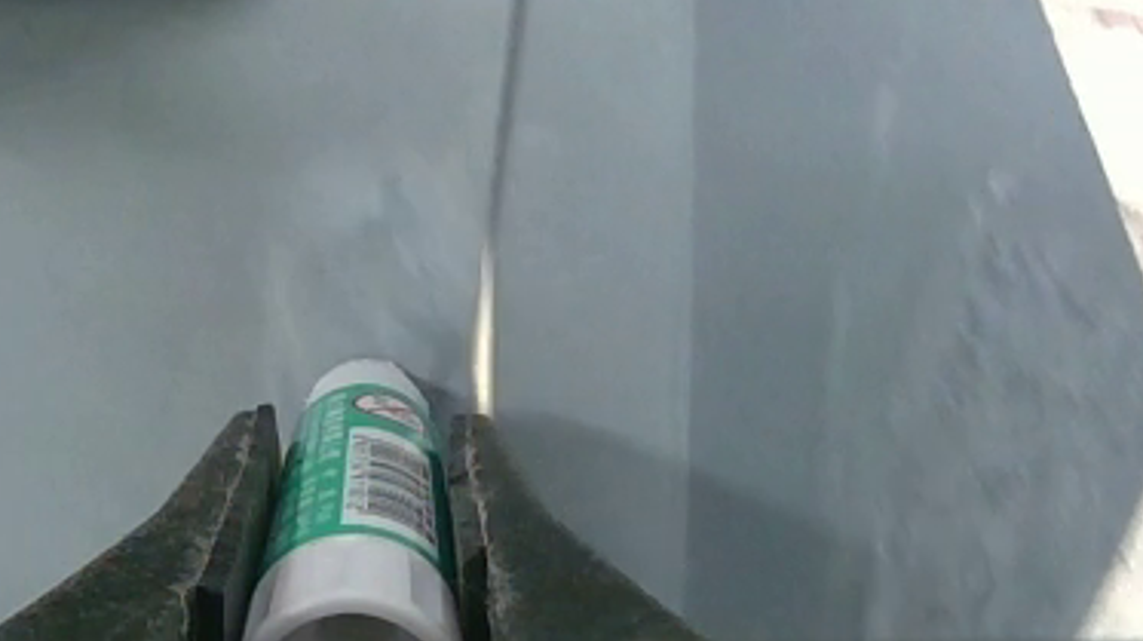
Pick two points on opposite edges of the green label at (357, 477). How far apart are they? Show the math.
Actual span ≈ 1.7 cm
Endpoints: (286, 473), (442, 483)
Apparent span = sqrt((442 - 286)^2 + (483 - 473)^2) = 156 px
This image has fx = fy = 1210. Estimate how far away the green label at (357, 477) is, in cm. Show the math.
Depth = focal length * actual span / apparent span = 1210 * 1.7 / 156 = 13.2 cm
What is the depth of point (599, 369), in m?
0.164
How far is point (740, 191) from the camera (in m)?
0.158
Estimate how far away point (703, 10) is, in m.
0.157
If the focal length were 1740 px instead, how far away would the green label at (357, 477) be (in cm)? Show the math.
Depth = focal length * actual span / apparent span = 1740 * 1.7 / 156 = 19.0 cm
